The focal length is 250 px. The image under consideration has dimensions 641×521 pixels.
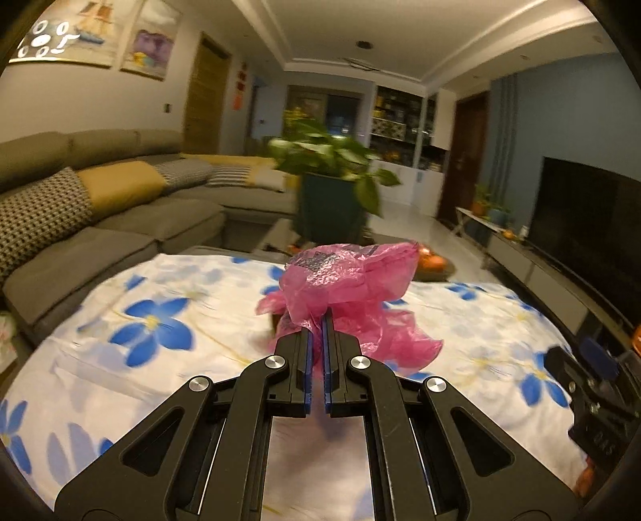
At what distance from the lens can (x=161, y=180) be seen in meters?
1.296

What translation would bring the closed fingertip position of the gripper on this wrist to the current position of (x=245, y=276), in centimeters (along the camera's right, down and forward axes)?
(-9.8, -0.7, 19.1)

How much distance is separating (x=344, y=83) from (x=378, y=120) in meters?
1.005

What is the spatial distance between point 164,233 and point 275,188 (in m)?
1.074

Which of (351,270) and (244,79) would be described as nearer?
(351,270)

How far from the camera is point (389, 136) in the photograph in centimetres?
423.6

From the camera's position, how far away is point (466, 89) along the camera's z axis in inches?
108.56

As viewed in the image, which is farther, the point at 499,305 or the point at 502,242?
the point at 502,242

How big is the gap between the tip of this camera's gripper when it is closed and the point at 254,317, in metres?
0.140

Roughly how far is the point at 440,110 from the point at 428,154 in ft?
2.995

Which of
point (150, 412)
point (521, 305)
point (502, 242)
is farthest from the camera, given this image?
point (502, 242)

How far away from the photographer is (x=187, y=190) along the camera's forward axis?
1536 millimetres

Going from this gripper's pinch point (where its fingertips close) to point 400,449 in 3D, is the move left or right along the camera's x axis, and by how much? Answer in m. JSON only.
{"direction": "right", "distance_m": 0.019}

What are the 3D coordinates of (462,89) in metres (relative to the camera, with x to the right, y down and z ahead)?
(2.424, -2.786, 2.847)

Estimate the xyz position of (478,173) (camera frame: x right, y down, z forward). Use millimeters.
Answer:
(2228, -1149, 2719)

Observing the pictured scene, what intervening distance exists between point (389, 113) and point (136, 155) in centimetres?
438.5

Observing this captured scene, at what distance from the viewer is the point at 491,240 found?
6.263 feet

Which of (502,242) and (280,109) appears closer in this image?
(502,242)

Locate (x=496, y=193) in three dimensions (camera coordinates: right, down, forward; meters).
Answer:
(2.161, -0.761, 2.317)

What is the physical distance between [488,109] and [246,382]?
385.9 cm

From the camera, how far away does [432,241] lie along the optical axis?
2621mm

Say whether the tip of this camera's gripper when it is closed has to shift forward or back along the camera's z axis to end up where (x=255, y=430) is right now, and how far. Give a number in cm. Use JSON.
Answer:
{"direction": "back", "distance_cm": 8.3}

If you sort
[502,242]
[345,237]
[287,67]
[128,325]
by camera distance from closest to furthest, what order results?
[128,325] → [345,237] → [502,242] → [287,67]

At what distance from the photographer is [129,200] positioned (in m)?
1.039

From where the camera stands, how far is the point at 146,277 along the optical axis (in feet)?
0.881

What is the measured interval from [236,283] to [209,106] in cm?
318.4

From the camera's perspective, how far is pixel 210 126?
2.639m
